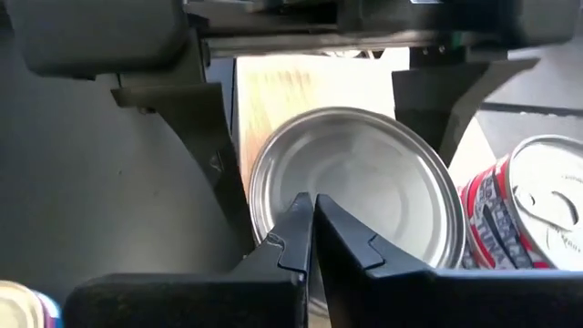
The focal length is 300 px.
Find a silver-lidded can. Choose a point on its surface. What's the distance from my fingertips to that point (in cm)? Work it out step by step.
Where the fingertips would meet: pixel (319, 214), depth ≈ 10.9 cm
Silver-lidded can: pixel (342, 153), depth ≈ 12.1 cm
Forward = object depth − fingertip depth = 12.1 − 10.9 = 1.2 cm
Right of the fingertips ≈ 1.1 cm
Down from the fingertips ≈ -2.3 cm
Straight-line distance = √(forward² + right² + down²) = √(1.2² + 1.1² + (-2.3)²) = 2.8 cm
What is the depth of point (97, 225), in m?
0.260
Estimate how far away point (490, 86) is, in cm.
11.7
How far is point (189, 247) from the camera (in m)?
0.267
